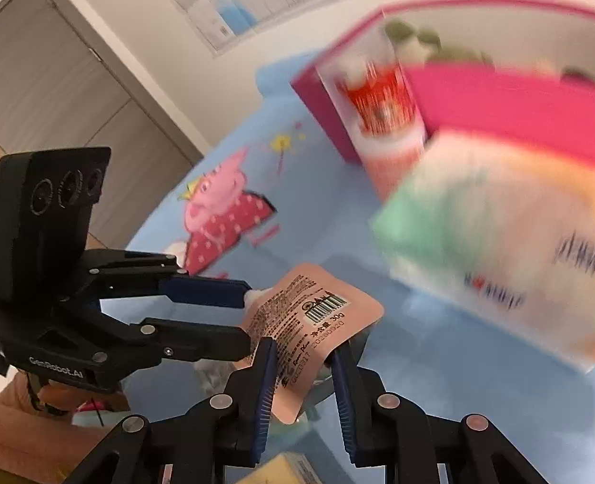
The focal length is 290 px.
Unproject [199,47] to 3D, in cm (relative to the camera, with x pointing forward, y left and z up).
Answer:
(65.3, 27.0, 54.4)

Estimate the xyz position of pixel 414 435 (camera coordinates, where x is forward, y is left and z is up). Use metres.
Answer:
(0.057, -0.029, -0.047)

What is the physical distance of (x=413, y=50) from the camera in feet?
0.73

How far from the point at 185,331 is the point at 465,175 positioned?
0.453ft

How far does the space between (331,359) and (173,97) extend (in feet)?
4.55

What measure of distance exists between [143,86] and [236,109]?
2.246ft

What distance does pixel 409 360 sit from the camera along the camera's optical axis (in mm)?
126

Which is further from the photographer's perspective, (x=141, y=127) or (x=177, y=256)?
(x=141, y=127)

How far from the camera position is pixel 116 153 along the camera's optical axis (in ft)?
3.75

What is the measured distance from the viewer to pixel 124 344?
98 millimetres

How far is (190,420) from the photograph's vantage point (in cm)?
6.4

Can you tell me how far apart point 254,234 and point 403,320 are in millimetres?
152

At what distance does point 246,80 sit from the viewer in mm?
668

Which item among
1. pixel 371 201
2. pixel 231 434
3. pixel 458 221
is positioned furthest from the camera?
pixel 371 201

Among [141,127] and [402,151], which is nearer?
[402,151]

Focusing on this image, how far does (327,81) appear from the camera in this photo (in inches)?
5.41

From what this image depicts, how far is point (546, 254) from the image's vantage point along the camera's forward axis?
0.248 ft

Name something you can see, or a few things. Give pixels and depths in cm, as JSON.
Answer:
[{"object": "peach spout pouch", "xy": [315, 314], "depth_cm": 11.8}]
